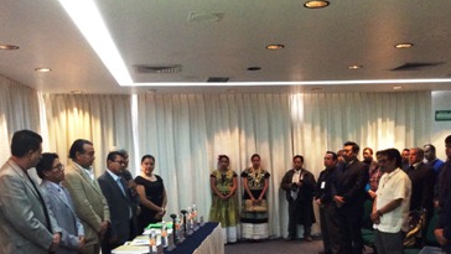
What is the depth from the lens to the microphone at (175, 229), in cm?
492.8
